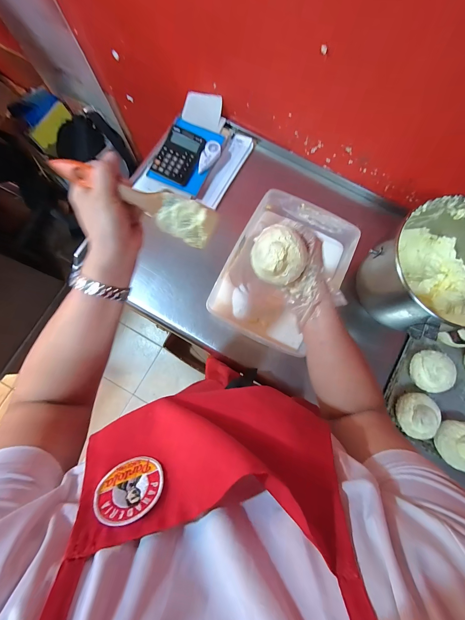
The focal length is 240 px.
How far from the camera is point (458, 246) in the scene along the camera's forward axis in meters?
0.530

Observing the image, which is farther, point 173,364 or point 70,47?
point 173,364

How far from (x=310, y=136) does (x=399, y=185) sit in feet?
0.852

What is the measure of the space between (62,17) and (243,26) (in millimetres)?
529

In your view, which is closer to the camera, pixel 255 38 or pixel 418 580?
pixel 418 580

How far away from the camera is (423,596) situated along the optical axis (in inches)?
5.09

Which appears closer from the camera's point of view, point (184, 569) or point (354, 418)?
point (184, 569)

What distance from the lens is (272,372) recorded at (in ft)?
2.002

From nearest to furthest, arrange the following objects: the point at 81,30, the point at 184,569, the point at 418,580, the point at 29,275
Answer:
the point at 418,580 < the point at 184,569 < the point at 81,30 < the point at 29,275

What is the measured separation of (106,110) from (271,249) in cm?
101.4

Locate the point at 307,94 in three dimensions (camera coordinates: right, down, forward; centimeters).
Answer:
(17.4, -50.2, 56.1)

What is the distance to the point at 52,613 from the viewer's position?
0.130 m

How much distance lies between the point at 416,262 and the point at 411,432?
0.374 metres

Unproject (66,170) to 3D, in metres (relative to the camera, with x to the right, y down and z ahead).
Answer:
(-0.181, -0.152, 0.262)

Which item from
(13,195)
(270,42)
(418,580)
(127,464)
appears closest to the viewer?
(418,580)

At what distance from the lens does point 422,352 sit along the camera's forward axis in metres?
0.565

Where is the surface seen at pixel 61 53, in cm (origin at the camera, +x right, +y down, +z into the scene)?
(-54.5, -81.9, 76.7)

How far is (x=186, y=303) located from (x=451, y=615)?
581 mm

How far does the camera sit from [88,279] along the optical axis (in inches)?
11.64

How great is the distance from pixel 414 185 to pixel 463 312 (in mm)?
335

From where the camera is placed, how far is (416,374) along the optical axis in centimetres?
55.9

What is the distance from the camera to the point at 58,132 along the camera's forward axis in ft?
3.136

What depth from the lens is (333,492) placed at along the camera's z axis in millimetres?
180
